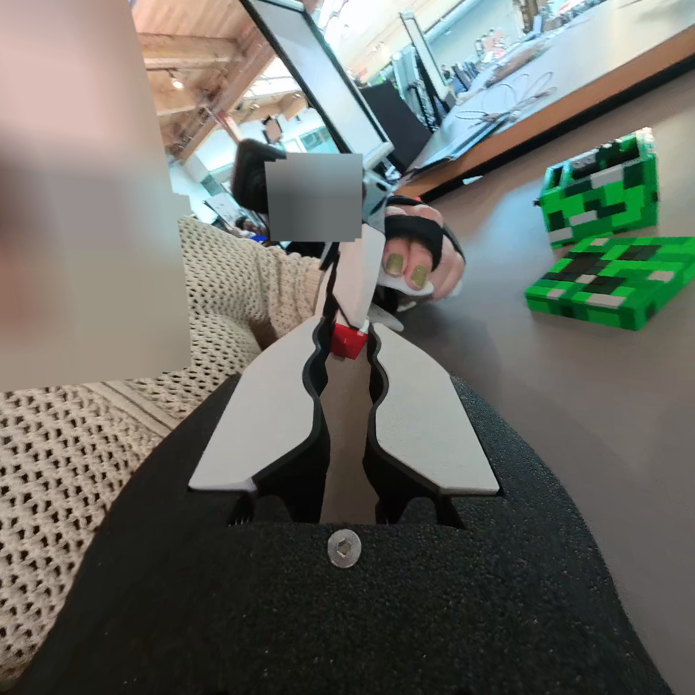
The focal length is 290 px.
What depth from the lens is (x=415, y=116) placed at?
104.9 centimetres

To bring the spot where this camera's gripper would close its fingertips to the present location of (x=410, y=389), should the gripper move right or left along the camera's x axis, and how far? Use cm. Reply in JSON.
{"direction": "right", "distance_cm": 1.9}

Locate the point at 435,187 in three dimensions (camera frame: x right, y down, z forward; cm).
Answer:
(16.8, -30.7, 55.9)

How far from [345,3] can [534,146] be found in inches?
238.45

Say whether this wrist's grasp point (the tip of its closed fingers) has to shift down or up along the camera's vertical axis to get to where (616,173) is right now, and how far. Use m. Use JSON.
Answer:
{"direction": "up", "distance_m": 0.111}

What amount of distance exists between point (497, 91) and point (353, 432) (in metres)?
1.300

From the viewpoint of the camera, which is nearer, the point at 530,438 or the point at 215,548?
the point at 215,548

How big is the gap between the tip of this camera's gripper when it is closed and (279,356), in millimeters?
49

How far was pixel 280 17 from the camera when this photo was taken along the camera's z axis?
461 millimetres

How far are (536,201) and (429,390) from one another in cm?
26.5

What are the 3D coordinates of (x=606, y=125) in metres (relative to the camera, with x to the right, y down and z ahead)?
(0.352, -0.302, 0.396)

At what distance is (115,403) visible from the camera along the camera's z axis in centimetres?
20.6

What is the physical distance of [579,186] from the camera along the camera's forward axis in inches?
8.57

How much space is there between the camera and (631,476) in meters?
0.118

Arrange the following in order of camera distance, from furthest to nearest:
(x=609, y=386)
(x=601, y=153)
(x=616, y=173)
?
(x=601, y=153)
(x=616, y=173)
(x=609, y=386)

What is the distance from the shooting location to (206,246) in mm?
340

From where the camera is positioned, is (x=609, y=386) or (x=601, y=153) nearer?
(x=609, y=386)

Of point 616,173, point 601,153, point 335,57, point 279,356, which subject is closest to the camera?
point 279,356

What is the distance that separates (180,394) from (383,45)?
660.9cm

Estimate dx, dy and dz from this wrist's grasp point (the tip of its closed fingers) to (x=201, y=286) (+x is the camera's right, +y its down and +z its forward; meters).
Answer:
(-0.150, -0.052, 0.155)

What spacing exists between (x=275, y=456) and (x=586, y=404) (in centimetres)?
15.9

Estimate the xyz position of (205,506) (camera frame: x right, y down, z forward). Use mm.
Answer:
(-29, 32, 59)

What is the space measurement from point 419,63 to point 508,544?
162.9cm

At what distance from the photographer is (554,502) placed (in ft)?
0.198

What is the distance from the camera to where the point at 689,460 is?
11.2 centimetres

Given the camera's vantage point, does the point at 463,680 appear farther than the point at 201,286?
No

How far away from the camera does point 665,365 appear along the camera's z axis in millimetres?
141
